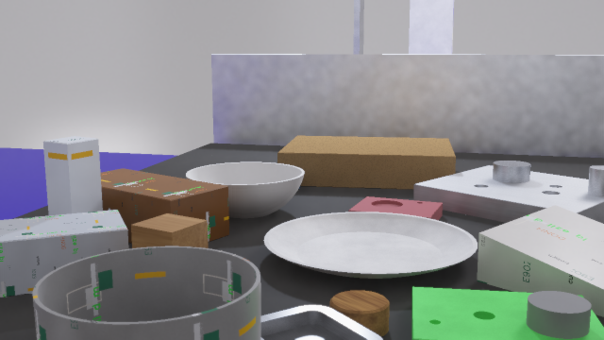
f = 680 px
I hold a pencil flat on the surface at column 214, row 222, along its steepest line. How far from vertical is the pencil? 0 deg
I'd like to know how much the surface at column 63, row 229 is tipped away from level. 0 deg
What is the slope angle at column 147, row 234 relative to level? 90 deg
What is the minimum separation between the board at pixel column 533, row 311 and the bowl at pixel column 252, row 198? 0.249 m
